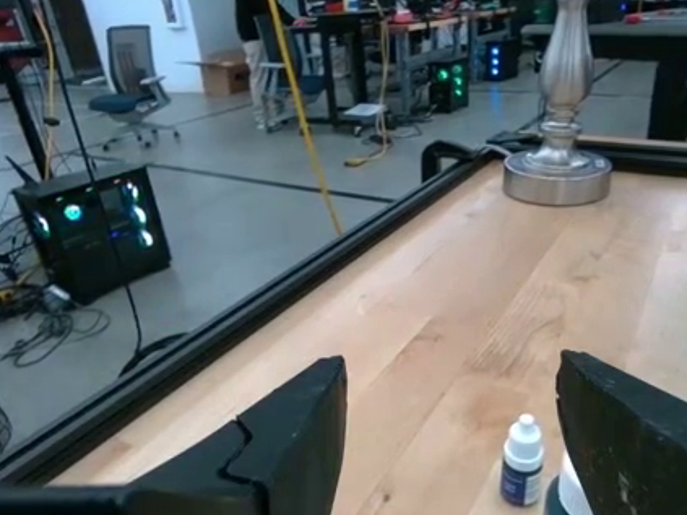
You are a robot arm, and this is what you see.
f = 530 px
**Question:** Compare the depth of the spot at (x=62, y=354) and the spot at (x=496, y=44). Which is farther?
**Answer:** The spot at (x=496, y=44).

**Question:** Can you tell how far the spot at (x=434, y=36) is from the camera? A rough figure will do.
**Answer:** 3.5 m.

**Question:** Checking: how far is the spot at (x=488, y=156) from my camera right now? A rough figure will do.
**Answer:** 0.7 m.

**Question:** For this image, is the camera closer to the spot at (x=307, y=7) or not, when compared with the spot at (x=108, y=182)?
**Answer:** No.

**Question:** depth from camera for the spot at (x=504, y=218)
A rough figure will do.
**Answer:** 0.5 m.

